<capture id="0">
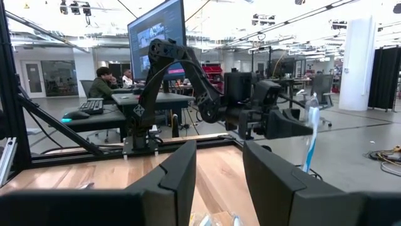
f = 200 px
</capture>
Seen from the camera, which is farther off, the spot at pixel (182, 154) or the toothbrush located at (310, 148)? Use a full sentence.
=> Out of the spot at pixel (182, 154) and the toothbrush located at (310, 148), the one further from the camera is the toothbrush located at (310, 148).
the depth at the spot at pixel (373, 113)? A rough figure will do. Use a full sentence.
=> Seen from the camera, the spot at pixel (373, 113) lies at a depth of 5.2 m.
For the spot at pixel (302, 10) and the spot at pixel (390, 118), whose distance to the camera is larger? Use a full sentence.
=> In this photo, of the spot at pixel (302, 10) and the spot at pixel (390, 118), the more distant one is the spot at pixel (302, 10).
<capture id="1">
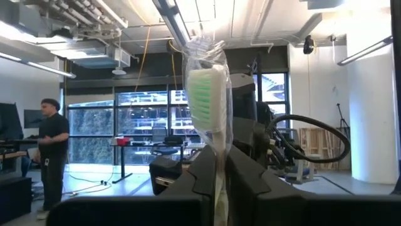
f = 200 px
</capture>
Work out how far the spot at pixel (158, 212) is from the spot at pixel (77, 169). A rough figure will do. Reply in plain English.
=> Straight-line distance, the spot at pixel (158, 212) to the spot at pixel (77, 169): 5.8 m.
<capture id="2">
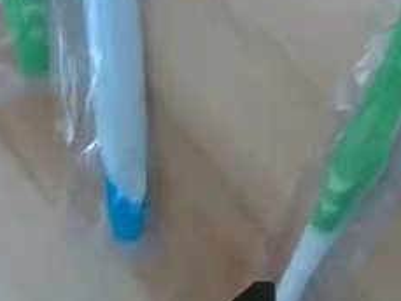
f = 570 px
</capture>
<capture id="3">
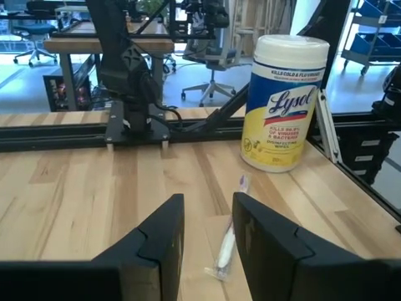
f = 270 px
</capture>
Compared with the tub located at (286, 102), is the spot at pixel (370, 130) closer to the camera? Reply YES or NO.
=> NO
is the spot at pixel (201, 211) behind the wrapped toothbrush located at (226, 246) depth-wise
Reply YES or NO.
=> YES
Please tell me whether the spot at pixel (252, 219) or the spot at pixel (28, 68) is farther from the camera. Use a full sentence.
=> Of the spot at pixel (252, 219) and the spot at pixel (28, 68), the one farther from the camera is the spot at pixel (28, 68).
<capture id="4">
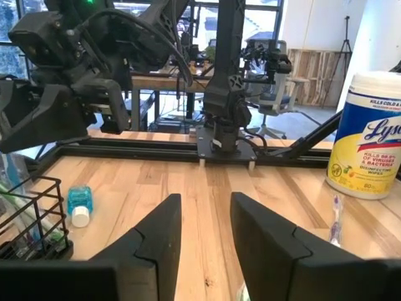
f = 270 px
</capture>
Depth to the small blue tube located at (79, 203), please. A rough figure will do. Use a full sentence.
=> The distance between the lens and the small blue tube located at (79, 203) is 0.4 m.
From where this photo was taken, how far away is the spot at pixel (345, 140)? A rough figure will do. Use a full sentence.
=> The camera sees the spot at pixel (345, 140) at a depth of 0.5 m.
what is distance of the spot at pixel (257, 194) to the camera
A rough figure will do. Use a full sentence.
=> The spot at pixel (257, 194) is at a depth of 0.5 m.
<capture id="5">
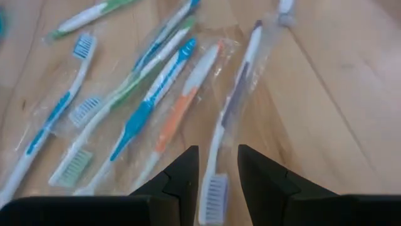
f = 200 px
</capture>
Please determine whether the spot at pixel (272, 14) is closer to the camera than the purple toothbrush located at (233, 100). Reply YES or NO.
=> NO
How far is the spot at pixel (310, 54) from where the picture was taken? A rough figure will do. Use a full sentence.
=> Relative to the camera, the spot at pixel (310, 54) sits at a depth of 0.2 m.
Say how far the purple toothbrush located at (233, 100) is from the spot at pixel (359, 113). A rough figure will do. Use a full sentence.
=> The estimated distance from the spot at pixel (359, 113) to the purple toothbrush located at (233, 100) is 0.1 m.
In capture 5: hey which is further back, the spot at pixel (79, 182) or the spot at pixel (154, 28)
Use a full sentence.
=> Seen from the camera, of the spot at pixel (79, 182) and the spot at pixel (154, 28) the further one is the spot at pixel (154, 28).
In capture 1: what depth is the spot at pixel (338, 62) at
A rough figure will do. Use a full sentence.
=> The camera is separated from the spot at pixel (338, 62) by 4.2 m.
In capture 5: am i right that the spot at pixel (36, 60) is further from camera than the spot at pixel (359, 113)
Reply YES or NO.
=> YES
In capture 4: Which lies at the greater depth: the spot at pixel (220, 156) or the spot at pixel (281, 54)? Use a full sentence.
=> Of the spot at pixel (220, 156) and the spot at pixel (281, 54), the more distant from the viewpoint is the spot at pixel (281, 54).
